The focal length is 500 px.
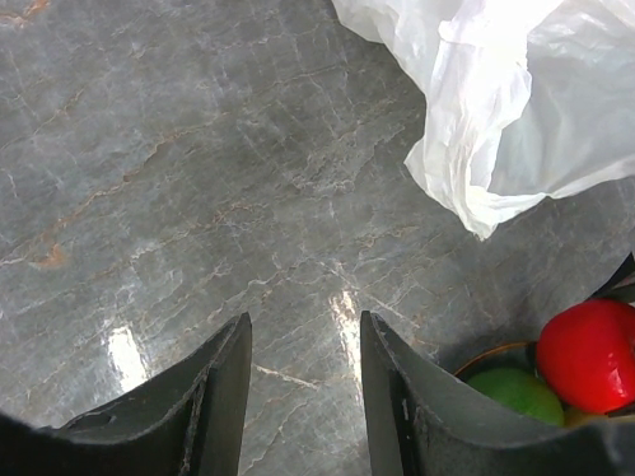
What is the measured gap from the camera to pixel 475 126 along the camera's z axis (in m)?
0.180

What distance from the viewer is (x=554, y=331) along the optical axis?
0.347 meters

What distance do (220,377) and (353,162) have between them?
29.1 cm

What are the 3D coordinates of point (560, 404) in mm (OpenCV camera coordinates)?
(167, 114, 337)

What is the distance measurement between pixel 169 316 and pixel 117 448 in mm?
300

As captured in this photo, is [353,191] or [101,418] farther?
[353,191]

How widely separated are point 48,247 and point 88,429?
0.288 metres

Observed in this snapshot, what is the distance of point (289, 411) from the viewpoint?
1.150 feet

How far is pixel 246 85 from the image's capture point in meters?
0.354

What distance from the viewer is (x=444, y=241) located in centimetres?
38.8

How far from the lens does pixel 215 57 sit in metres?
0.350

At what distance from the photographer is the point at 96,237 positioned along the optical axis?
324 mm

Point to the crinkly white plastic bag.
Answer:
(532, 71)

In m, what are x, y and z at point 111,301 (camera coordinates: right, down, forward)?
(-0.136, 0.042, 0.324)

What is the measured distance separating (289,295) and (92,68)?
0.201 m

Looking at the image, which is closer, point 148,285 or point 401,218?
point 148,285

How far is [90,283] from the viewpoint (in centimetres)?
32.2

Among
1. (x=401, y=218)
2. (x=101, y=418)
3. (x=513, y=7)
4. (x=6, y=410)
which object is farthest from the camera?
(x=401, y=218)
